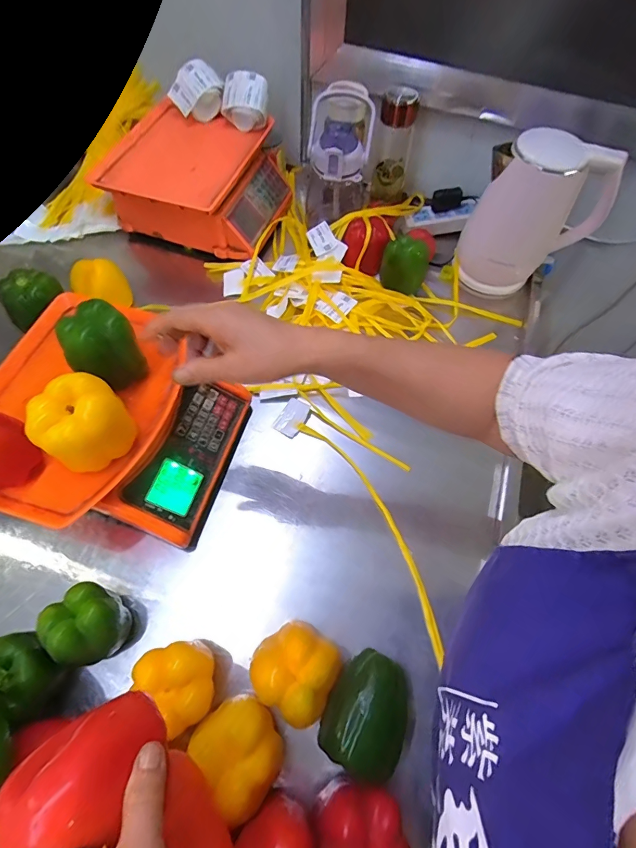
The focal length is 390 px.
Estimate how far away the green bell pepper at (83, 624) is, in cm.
41.5
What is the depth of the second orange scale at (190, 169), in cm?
75.8
